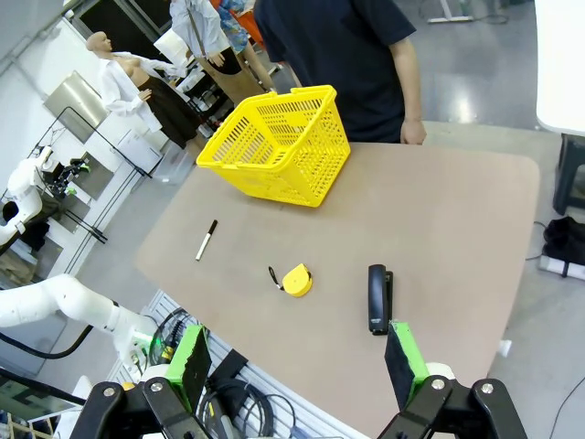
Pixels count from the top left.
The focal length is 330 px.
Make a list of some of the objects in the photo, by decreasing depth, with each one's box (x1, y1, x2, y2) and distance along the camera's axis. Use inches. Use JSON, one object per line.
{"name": "mannequin", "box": [86, 32, 201, 149], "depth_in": 80.8}
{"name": "mannequin", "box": [169, 0, 265, 105], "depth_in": 69.7}
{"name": "black bag", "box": [543, 217, 585, 265], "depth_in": 43.3}
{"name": "black stool", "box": [553, 134, 585, 215], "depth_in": 38.1}
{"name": "white table", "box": [137, 144, 539, 437], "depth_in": 26.7}
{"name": "yellow tape measure", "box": [269, 263, 313, 297], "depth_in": 26.2}
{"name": "yellow plastic basket", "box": [197, 86, 350, 207], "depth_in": 25.2}
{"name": "black stapler", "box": [368, 264, 393, 335], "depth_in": 21.1}

